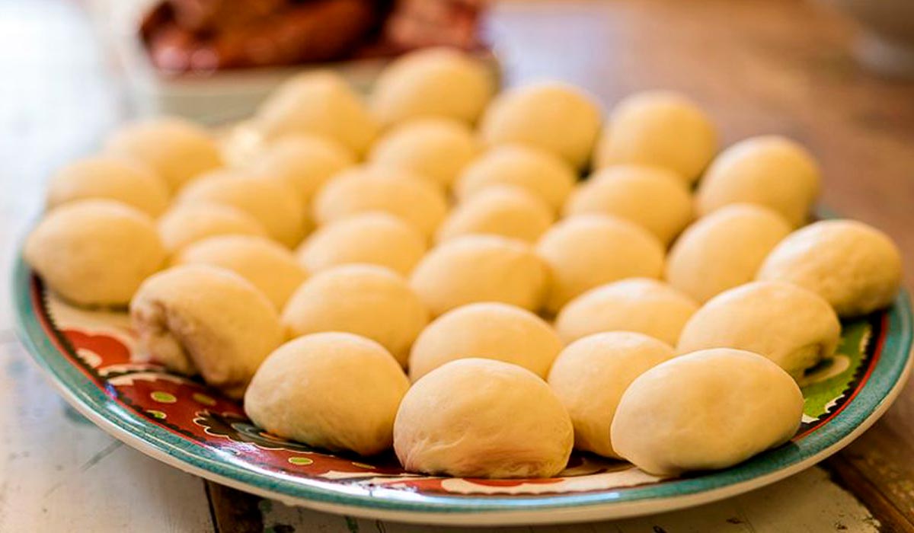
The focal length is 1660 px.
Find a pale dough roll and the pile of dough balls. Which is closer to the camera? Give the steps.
Pale dough roll: at (704, 413), depth: about 48.0 cm
Pile of dough balls: at (471, 266), depth: about 60.6 cm
Depths: 48.0 < 60.6
Answer: pale dough roll
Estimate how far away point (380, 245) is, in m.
0.638
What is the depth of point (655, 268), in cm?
63.1
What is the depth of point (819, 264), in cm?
57.4
